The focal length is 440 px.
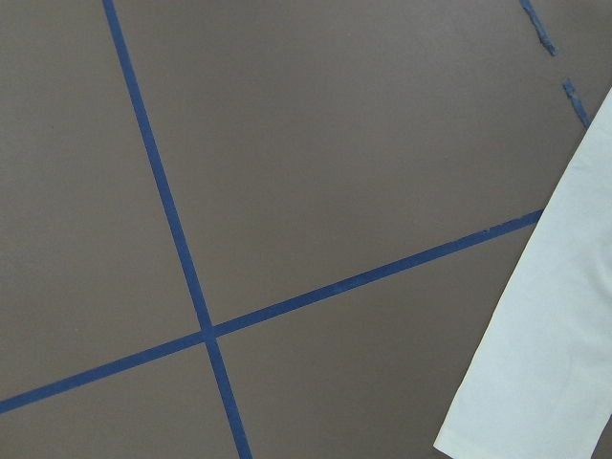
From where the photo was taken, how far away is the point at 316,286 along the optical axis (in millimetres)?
394

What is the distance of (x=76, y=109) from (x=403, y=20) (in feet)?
1.082

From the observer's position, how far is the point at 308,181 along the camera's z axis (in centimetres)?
41.2

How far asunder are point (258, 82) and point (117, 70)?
137mm

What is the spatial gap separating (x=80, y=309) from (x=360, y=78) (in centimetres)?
33.3

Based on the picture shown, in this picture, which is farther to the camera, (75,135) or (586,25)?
(586,25)

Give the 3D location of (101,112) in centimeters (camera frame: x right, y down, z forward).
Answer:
(-19.4, -11.4, 42.1)

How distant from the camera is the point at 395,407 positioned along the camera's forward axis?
376mm

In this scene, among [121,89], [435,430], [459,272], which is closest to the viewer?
[435,430]

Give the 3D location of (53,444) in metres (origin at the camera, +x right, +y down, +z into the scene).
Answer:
(-0.209, 0.175, 0.365)

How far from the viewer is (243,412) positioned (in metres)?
0.373

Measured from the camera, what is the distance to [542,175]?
1.370 feet

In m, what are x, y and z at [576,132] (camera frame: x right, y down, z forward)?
(0.259, -0.096, 0.427)

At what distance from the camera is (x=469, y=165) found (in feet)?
1.372

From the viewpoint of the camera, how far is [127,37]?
43.6 centimetres

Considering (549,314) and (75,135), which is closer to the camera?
(549,314)

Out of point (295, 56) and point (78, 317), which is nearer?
point (78, 317)

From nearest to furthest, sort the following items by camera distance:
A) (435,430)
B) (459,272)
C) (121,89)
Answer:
(435,430), (459,272), (121,89)

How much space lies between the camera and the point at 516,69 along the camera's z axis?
0.438m

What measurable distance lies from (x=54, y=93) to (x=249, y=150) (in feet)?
0.640

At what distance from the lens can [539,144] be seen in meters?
0.423

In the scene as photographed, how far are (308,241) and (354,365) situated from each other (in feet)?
0.377

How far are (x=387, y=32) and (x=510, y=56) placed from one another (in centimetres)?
12.4
